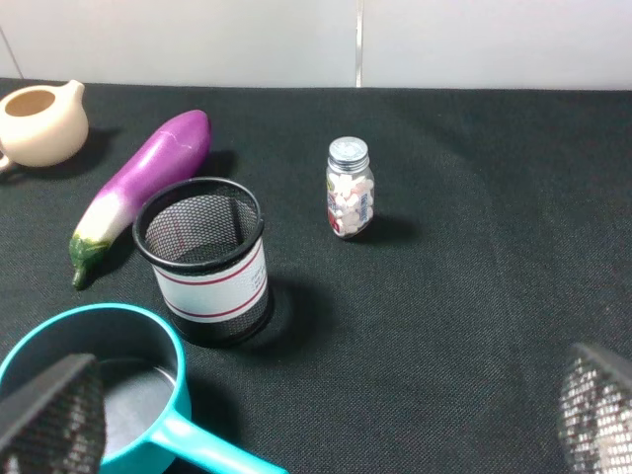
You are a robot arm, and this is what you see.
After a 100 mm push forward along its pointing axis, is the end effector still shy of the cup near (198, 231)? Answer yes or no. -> Yes.
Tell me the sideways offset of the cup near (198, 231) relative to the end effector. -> I'd say 80 mm left.
